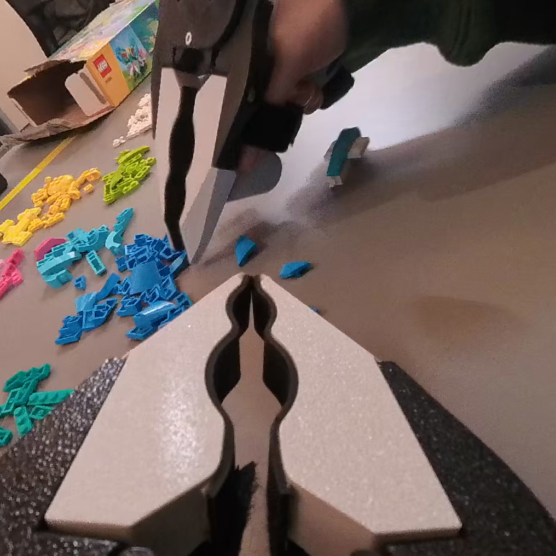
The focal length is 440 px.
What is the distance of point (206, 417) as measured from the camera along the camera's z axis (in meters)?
0.079

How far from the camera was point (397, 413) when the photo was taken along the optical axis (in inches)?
3.26

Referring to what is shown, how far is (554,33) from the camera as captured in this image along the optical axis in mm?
245

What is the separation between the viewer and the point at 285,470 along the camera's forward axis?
0.069 meters

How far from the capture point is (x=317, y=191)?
28.0cm

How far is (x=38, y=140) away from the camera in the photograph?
2.088 feet
